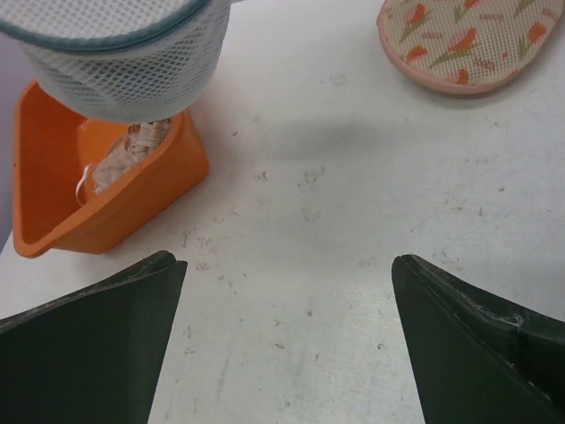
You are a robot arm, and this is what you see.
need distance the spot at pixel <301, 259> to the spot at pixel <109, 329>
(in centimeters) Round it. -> 34 cm
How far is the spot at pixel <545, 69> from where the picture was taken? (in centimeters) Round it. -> 38 cm
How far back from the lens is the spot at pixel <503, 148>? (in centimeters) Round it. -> 37 cm
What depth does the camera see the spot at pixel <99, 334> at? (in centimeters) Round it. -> 9 cm
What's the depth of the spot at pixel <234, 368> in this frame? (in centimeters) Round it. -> 41 cm
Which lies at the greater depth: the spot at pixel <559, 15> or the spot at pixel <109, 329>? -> the spot at pixel <559, 15>
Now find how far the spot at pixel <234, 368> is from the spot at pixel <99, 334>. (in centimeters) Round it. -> 35 cm
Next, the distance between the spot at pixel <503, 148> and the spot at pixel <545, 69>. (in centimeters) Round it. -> 10 cm
